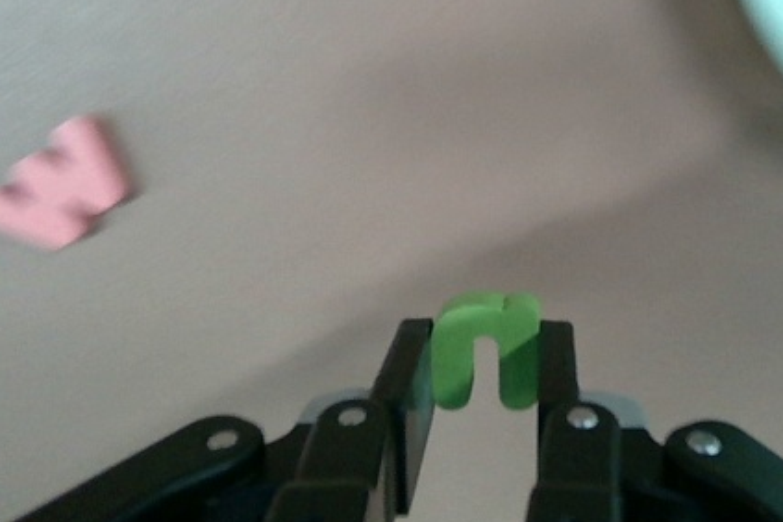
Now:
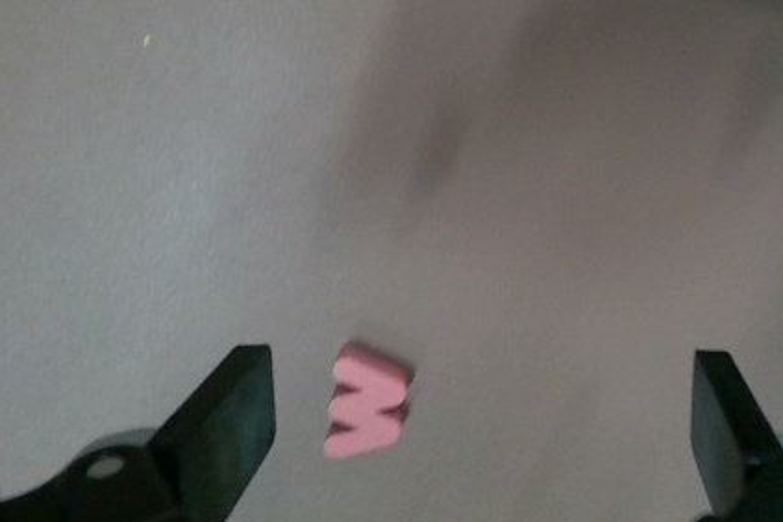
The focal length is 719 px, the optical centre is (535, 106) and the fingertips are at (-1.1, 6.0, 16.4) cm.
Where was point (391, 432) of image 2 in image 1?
[60, 237]
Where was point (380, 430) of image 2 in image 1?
[49, 227]
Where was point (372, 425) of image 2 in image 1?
[44, 216]
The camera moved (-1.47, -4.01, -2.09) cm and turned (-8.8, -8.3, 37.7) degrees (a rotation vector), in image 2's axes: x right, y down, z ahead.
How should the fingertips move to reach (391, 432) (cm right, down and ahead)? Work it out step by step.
Same point in image 1: (60, 237)
Lens distortion: small
Without the rotation = (60, 237) rotated by (8.8, 8.3, -37.7) degrees = (330, 331)
Shift in y = 331 - 432 = -101 px
Pixels from centre = 331 - 106 = 225 px
Depth = (focal length * move down - pixels from centre * move ahead) / shift = (719 * (-4.01) - 225 * (-2.09)) / (-101) = (-2883.19 - (-470.25)) / (-101) = -2412.94 / (-101) = 23.9 cm
Right of the camera = (x - centre x) * depth / focal length = (391 - 535) * 23.9 / 719 = -4.8 cm
Down from the camera = (y - centre y) * depth / focal length = (432 - 106) * 23.9 / 719 = 10.8 cm
From the fingertips = (right, down, depth) - fingertips = (-4.8, 10.8, 23.9) - (-1.1, 6.0, 16.4) = (-3.7, 4.8, 7.5) cm
Is that point where the fingertips would close? no
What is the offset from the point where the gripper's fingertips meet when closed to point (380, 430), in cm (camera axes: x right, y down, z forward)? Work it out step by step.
Same point in image 1: (49, 227)
Lens distortion: small
Without the rotation = (49, 227) rotated by (8.8, 8.3, -37.7) degrees = (317, 329)
Shift in y = 329 - 430 = -101 px
Pixels from centre = 329 - 106 = 223 px
Depth = (focal length * move down - pixels from centre * move ahead) / shift = (719 * (-4.01) - 223 * (-2.09)) / (-101) = (-2883.19 - (-466.07)) / (-101) = -2417.12 / (-101) = 23.9 cm
Right of the camera = (x - centre x) * depth / focal length = (380 - 535) * 23.9 / 719 = -5.2 cm
Down from the camera = (y - centre y) * depth / focal length = (430 - 106) * 23.9 / 719 = 10.8 cm
From the fingertips = (right, down, depth) - fingertips = (-5.2, 10.8, 23.9) - (-1.1, 6.0, 16.4) = (-4.1, 4.8, 7.5) cm
Is that point where the fingertips would close? no
